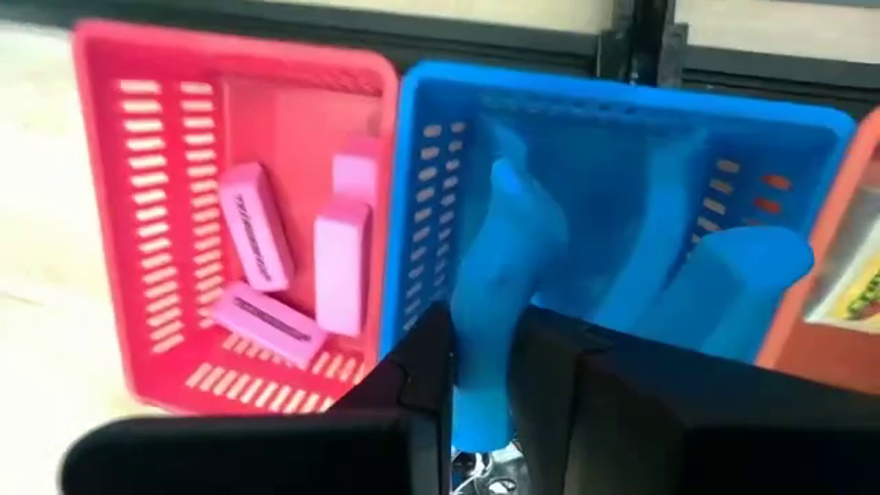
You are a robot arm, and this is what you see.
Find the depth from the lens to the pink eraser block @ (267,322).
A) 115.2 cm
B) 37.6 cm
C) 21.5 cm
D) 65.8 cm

C

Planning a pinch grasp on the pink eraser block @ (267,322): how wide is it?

2.1 cm

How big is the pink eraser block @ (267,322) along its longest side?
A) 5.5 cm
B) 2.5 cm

A

